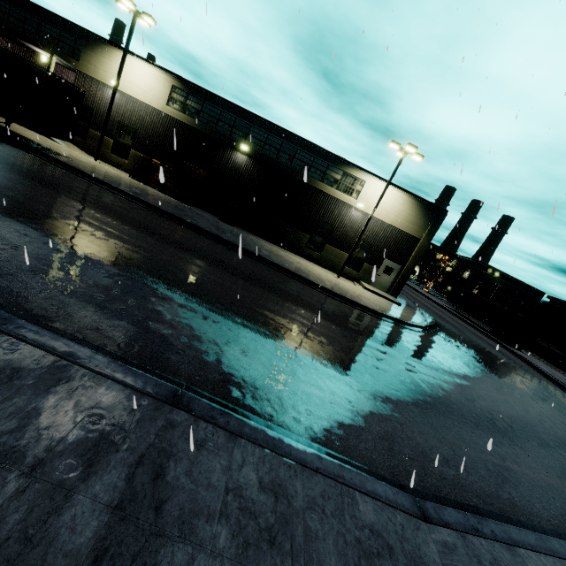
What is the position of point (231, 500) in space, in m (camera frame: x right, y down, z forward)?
(-0.52, 2.19, 2.86)

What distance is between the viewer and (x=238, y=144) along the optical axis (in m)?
21.5

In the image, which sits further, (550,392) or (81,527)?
(550,392)

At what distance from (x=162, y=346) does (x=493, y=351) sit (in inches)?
1090

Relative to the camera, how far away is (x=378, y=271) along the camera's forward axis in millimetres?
23219

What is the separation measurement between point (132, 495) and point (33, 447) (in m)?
0.97

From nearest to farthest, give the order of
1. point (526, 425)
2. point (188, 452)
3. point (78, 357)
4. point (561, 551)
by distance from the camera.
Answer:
point (188, 452)
point (78, 357)
point (561, 551)
point (526, 425)

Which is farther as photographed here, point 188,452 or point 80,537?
point 188,452

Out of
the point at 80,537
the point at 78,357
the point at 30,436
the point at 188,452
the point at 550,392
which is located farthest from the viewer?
the point at 550,392

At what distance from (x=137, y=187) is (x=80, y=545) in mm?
18782

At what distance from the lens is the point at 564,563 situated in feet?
13.9

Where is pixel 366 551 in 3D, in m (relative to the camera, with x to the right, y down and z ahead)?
(0.89, 2.86, 3.02)

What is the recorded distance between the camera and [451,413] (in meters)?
8.16

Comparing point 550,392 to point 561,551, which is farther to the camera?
point 550,392

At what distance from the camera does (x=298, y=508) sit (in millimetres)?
3100

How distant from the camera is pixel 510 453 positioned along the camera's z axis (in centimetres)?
754

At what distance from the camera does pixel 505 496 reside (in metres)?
5.61

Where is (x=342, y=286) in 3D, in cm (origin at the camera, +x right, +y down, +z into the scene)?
(387, 20, 1834)

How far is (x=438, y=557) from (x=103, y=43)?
30.7 metres

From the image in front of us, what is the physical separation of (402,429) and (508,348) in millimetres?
31719

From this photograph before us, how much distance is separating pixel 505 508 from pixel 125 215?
14072 mm

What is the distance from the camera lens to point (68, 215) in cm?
871

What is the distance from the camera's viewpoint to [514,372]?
62.3 ft
